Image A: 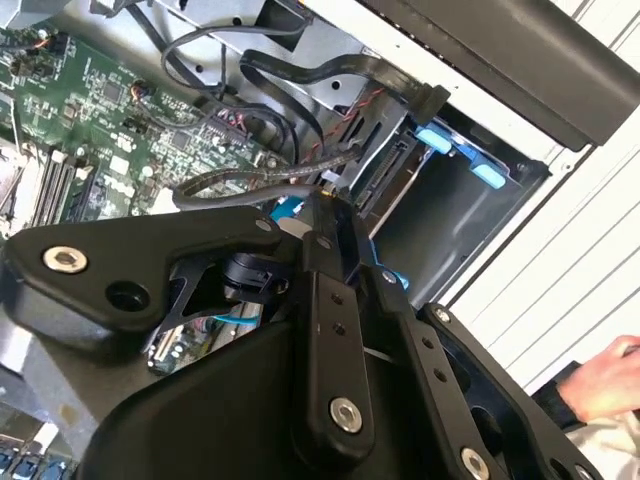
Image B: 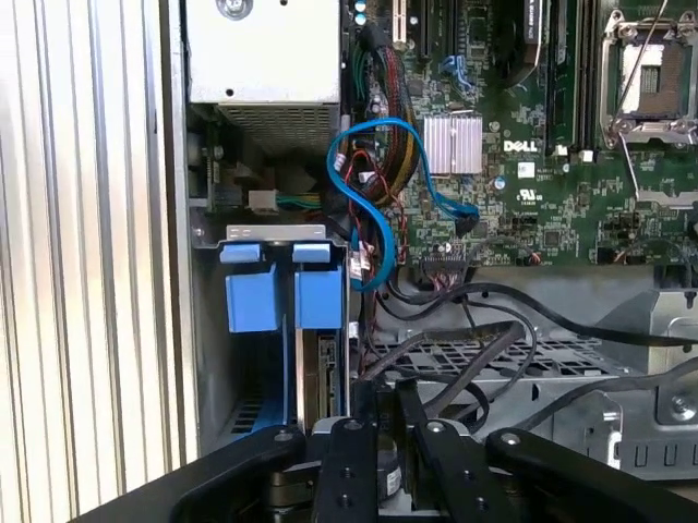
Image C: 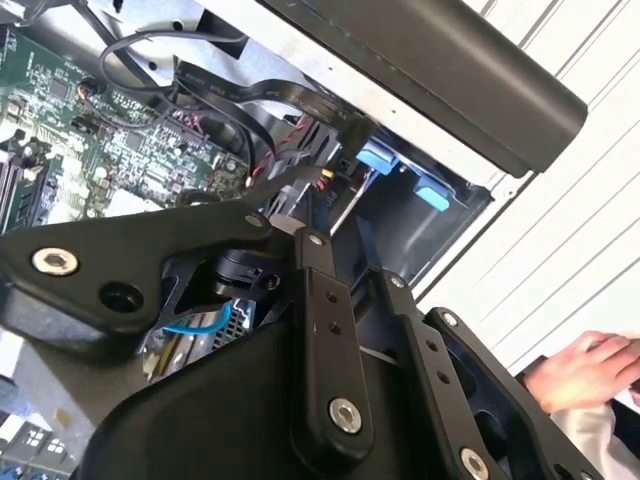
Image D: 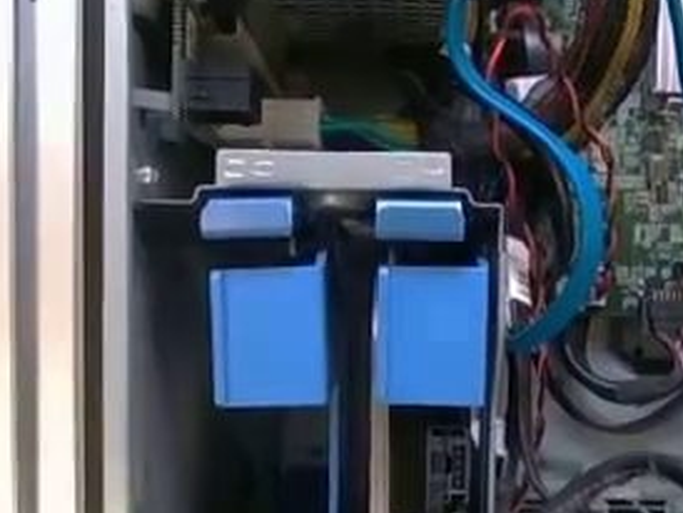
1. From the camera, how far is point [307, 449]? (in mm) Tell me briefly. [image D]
About 332 mm from the camera.
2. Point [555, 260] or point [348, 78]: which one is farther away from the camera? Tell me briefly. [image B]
Point [555, 260].
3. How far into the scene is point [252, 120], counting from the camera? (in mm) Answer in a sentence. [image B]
That's 205 mm.
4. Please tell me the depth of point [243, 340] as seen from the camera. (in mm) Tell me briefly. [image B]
292 mm, roughly.
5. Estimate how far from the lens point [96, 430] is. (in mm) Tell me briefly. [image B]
About 346 mm from the camera.
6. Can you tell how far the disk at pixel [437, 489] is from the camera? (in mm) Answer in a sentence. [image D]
That's 188 mm.
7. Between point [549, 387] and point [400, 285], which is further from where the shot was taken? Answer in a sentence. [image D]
Point [549, 387] is deeper.
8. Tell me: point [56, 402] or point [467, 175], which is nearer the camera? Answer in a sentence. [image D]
Point [467, 175] is in front.
